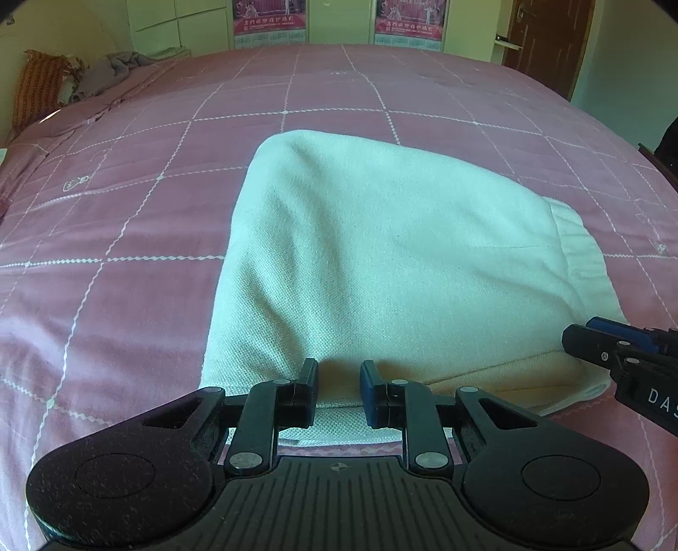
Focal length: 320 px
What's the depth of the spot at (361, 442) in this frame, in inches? The spot at (361, 442) sits about 5.8 inches away.
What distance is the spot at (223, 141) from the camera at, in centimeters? Looks like 38.3 centimeters.
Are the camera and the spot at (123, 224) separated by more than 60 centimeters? No
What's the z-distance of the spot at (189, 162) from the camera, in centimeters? The spot at (189, 162) sits about 35.6 centimeters away.
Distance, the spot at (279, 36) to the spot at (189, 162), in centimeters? Around 152.8 centimeters, point to point.
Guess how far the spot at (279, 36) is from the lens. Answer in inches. Roughly 49.9 inches.
